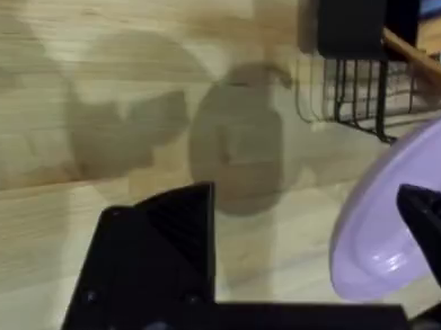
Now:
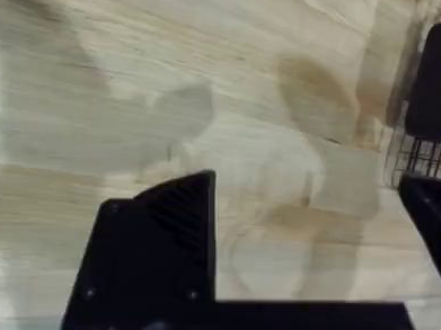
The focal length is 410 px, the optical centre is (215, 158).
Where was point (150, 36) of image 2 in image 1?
out of view
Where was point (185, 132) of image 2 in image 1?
[43, 118]
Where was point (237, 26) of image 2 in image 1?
out of view
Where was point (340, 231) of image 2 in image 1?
[273, 180]
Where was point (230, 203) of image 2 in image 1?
[130, 184]
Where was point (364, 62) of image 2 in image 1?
out of view
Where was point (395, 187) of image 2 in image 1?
[326, 117]
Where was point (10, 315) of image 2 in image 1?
out of view
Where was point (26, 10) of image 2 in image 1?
out of view
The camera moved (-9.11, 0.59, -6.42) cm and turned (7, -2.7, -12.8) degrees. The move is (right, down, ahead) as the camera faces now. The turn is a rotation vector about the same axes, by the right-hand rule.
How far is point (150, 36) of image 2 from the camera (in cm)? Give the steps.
Match in image 1: out of view, so can't triangulate
Estimated depth ~ 38.2 cm
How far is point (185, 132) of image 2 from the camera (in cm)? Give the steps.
Match in image 1: (43, 118)
Lens distortion: small
Without the rotation = (43, 118) rotated by (-7, 2.7, 12.8) degrees = (74, 134)
Disparity in x = 74 - 185 = -111 px
Pixels from centre = 74 - 215 = -141 px
Depth = (focal length * move right - pixels from centre * move ahead) / disparity = (410 * (-9.11) - (-141) * (-6.42)) / (-111) = (-3735.1 - 905.22) / (-111) = -4640.32 / (-111) = 41.8 cm
